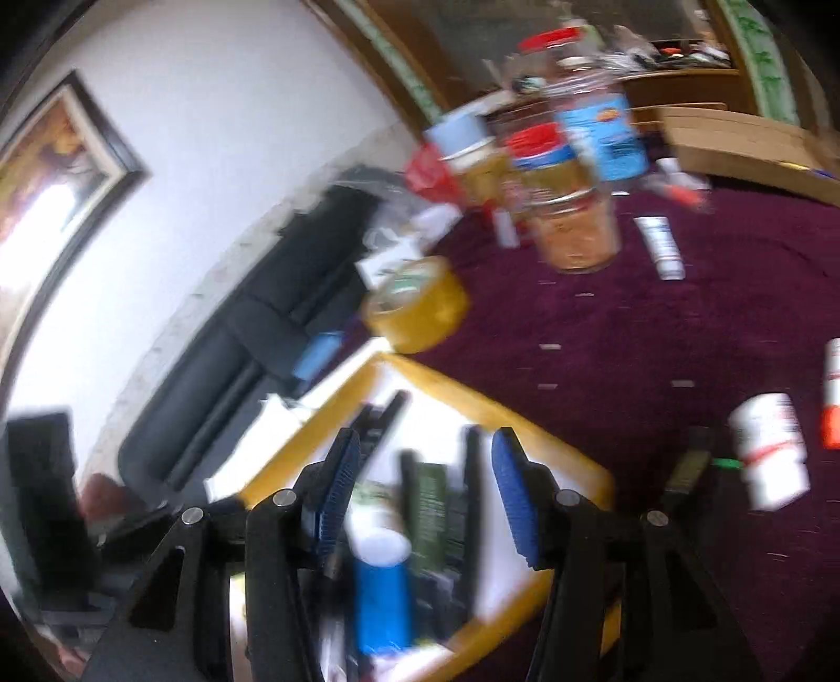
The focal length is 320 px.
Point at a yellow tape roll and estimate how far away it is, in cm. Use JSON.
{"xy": [421, 304], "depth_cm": 31.1}
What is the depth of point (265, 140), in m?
1.112
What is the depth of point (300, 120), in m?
1.172
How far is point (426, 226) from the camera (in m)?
1.058
